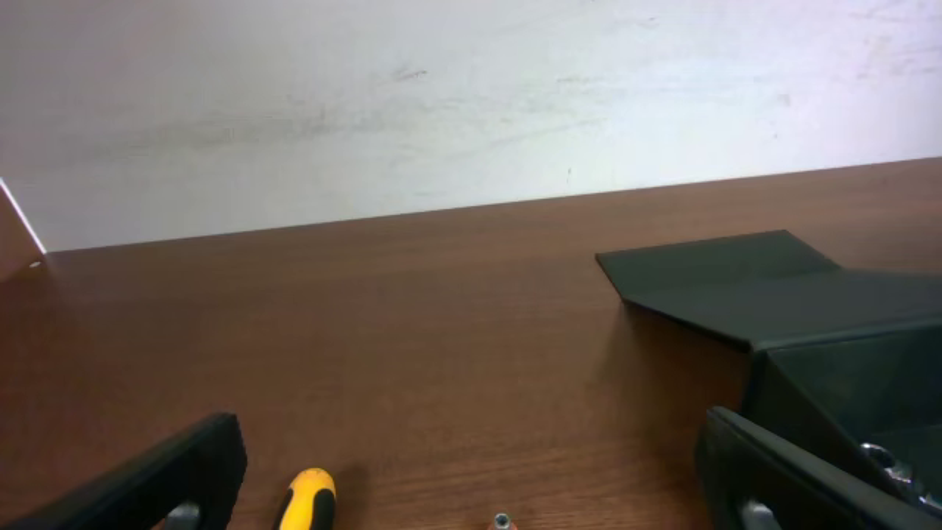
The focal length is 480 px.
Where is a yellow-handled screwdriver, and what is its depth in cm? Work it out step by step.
Position in the image: (309, 505)
Endpoints: (286, 499), (334, 499)
Span in pixels = 334 - 286 = 48 px
Actual span ~ 2.4 cm
Depth = focal length * actual span / span in pixels = 480 * 2.4 / 48 = 24.0 cm
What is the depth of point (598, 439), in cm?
29.6
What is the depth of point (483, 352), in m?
0.377
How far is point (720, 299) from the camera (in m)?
0.391
